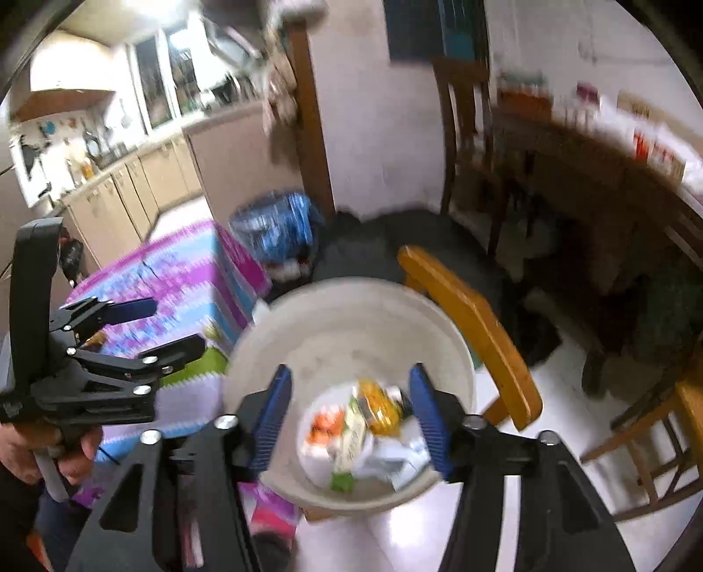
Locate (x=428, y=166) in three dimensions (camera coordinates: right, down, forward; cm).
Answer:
(41.0, -71.5, 127.5)

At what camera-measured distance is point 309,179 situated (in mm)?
1257

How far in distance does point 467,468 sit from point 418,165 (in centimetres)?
144.0

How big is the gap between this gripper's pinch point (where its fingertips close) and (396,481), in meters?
0.212

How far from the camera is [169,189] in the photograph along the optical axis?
218.7 centimetres

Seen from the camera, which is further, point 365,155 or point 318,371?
point 365,155

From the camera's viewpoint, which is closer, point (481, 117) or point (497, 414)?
point (497, 414)

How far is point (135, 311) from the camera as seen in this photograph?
0.188 m

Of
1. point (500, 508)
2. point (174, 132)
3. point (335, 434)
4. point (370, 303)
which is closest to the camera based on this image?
point (500, 508)

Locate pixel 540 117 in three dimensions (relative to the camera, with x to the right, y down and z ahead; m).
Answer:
(0.331, -0.319, 0.299)

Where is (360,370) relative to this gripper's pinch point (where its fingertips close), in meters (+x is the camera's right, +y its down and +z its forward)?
(0.013, 0.076, 0.298)

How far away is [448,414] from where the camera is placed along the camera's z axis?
0.287 ft

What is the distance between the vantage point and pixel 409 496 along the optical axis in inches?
6.27

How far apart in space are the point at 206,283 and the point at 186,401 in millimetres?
214

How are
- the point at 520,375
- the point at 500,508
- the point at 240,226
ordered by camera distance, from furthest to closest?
the point at 240,226 > the point at 520,375 > the point at 500,508

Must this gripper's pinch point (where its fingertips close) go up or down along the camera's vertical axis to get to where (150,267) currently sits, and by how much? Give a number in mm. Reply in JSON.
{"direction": "up", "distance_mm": 109}

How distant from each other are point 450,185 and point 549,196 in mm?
933

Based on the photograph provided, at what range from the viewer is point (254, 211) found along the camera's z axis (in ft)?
3.651

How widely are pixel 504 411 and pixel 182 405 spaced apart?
1.148ft

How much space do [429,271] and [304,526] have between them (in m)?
0.489

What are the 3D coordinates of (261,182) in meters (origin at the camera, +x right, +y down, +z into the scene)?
(-0.466, -0.614, 1.254)

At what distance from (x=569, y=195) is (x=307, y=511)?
82.7 cm

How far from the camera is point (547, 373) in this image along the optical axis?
701 millimetres

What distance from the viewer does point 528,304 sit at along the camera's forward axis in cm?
90.2

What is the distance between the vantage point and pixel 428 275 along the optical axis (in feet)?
1.128

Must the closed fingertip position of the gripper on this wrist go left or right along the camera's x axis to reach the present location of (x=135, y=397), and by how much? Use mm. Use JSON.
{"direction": "left", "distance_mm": 109}

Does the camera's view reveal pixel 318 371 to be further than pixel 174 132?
No
